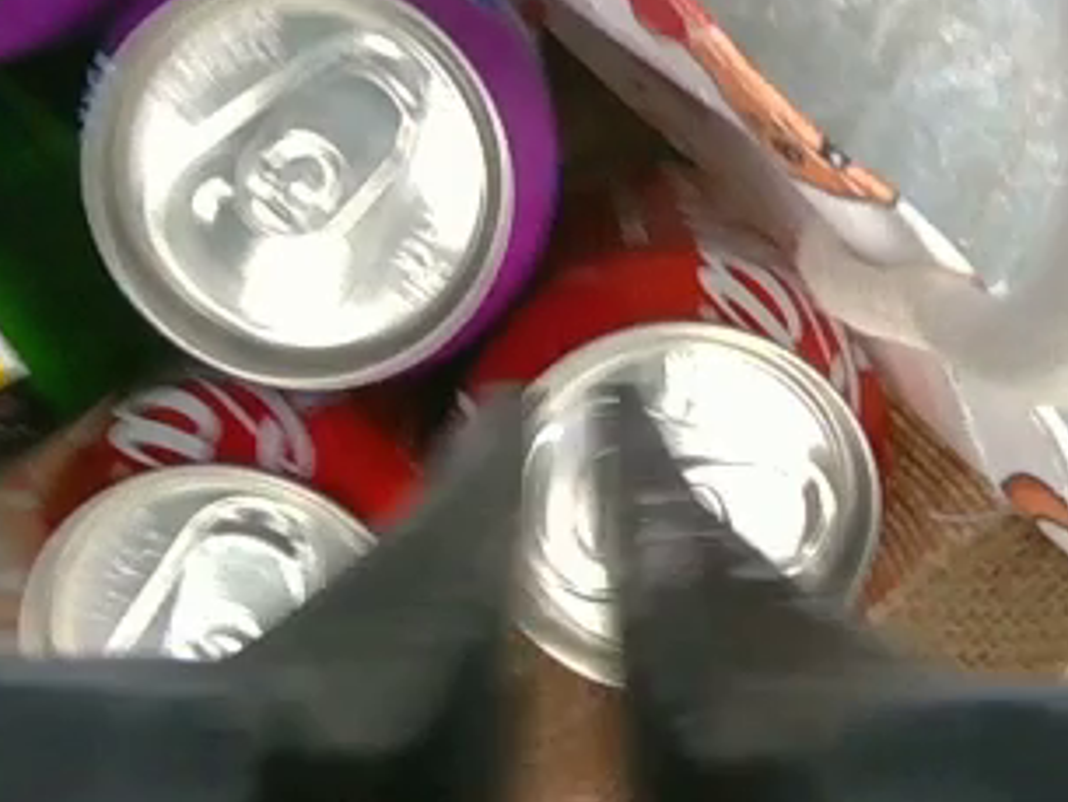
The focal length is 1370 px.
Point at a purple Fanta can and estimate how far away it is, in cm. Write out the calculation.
Pixel: (320, 134)
Edge pixels: (85, 154), (555, 154)
Apparent span = 555 - 85 = 470 px
Real span ≈ 6.2 cm
Depth = focal length × real span / apparent span = 1370 × 6.2 / 470 = 18.1 cm
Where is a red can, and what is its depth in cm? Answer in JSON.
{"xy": [341, 443], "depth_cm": 12.1}
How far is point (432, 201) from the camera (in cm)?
17.7
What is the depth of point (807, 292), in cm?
18.6
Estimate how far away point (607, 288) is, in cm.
18.6
